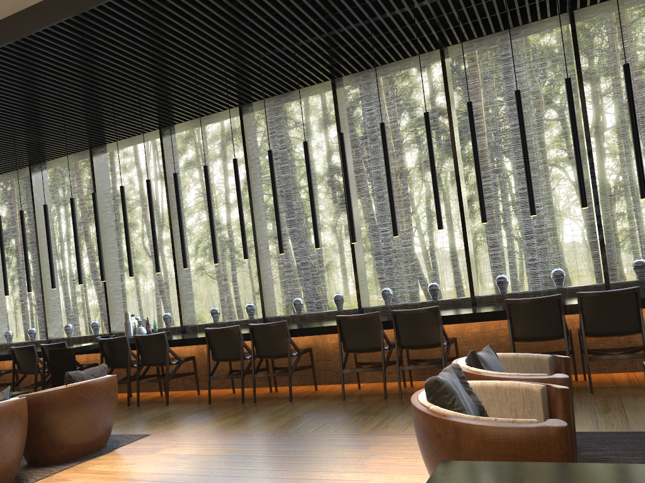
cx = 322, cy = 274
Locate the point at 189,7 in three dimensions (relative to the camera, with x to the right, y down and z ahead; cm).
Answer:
(-130, -261, 545)

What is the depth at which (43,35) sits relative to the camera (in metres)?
5.60

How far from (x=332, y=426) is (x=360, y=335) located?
1201mm

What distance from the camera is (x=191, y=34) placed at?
5963 millimetres

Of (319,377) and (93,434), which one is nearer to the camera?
(93,434)

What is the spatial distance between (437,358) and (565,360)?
2.36m

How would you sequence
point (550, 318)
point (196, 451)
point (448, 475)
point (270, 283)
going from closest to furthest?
1. point (448, 475)
2. point (196, 451)
3. point (550, 318)
4. point (270, 283)

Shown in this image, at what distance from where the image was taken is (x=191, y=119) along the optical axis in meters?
8.56

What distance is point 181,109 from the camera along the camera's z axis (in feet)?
26.4

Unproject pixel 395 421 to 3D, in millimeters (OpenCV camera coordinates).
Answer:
(576, 1152, 4376)

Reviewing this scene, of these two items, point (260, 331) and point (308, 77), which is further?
point (308, 77)

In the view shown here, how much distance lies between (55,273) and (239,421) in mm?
6480

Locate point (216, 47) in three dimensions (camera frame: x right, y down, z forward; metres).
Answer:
(-1.18, -2.55, 6.24)

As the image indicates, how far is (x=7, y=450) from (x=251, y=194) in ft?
17.0

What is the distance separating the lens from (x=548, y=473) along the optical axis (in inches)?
59.1

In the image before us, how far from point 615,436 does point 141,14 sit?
5.38 metres

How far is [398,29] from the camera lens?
645 centimetres

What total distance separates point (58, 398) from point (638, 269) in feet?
19.5

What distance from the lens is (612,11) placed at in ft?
20.6

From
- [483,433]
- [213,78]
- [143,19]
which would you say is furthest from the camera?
[213,78]

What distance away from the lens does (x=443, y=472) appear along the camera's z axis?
1.60m

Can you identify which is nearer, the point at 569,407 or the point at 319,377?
the point at 569,407

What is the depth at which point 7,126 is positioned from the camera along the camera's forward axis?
26.3 ft
